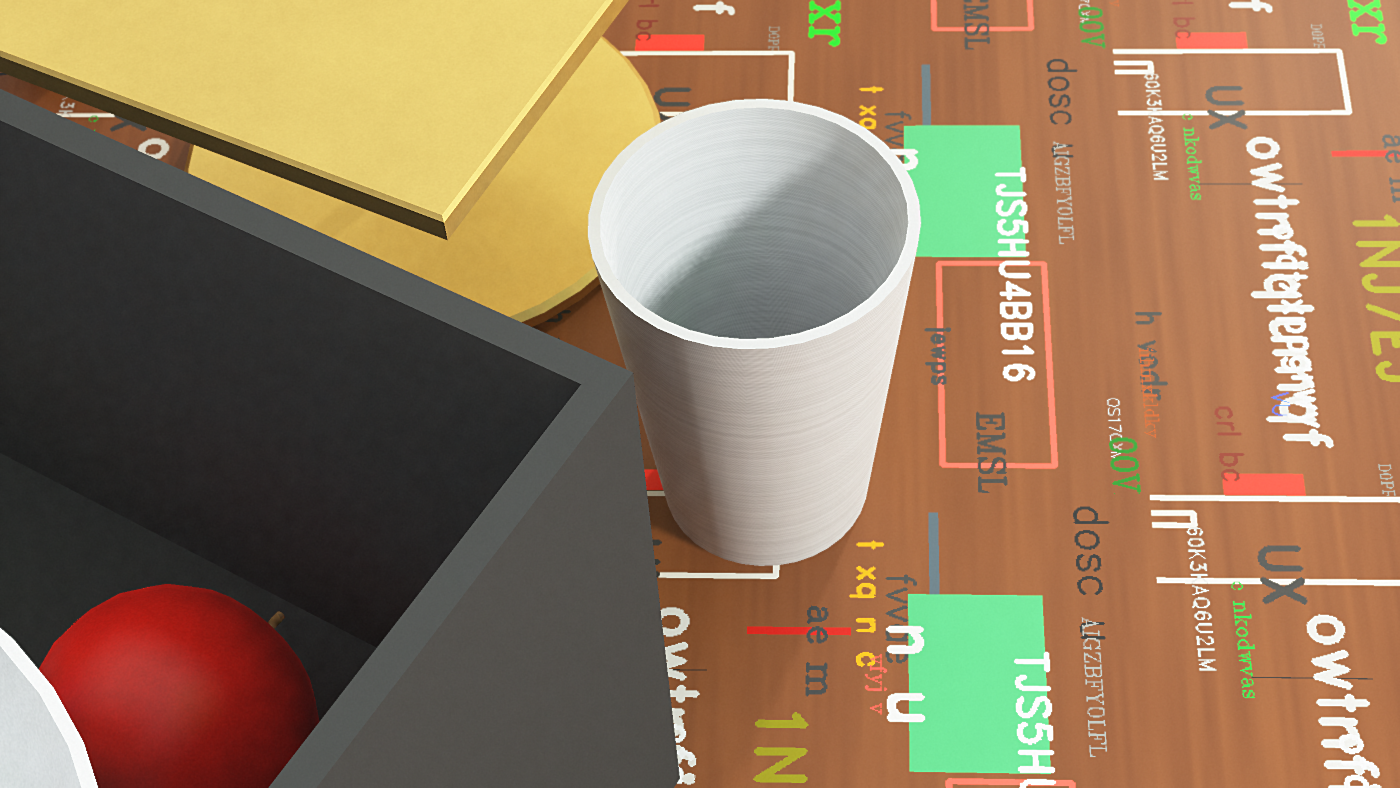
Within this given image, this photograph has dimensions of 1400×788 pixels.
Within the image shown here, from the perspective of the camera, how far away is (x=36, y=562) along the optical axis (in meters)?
0.67

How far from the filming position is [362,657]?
0.65 m

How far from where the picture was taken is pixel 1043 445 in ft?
2.24

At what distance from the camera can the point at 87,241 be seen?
563 millimetres

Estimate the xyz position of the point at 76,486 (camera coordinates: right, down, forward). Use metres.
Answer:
(-0.175, 0.026, 0.682)

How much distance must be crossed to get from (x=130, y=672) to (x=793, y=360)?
0.17 m

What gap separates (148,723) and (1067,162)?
0.34 m

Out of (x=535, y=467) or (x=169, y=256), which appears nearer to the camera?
(x=535, y=467)

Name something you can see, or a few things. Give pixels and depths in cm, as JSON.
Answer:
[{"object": "cup", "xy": [758, 266], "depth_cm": 65.5}]

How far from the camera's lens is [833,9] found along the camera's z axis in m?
0.79

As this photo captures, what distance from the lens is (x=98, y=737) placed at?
1.847 ft

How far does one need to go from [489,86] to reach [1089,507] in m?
0.22

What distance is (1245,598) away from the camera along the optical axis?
25.55 inches

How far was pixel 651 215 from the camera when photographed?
62.5 cm

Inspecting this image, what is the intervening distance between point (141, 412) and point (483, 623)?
0.18 metres

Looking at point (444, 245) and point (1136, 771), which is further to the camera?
point (444, 245)

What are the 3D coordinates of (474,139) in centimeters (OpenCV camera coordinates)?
(-5.1, -5.8, 54.9)

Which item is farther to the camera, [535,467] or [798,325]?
[798,325]
